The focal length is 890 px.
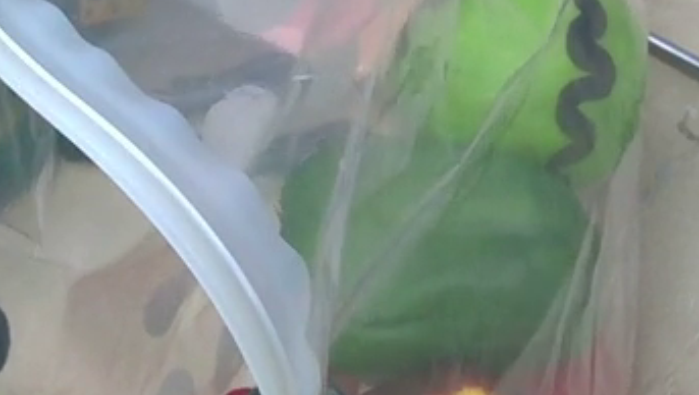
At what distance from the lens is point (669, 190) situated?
13.40 inches

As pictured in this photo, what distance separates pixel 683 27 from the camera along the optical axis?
348 mm

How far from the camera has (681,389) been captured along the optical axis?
0.33 metres

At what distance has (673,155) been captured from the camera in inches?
13.46

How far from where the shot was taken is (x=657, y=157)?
34.4 cm
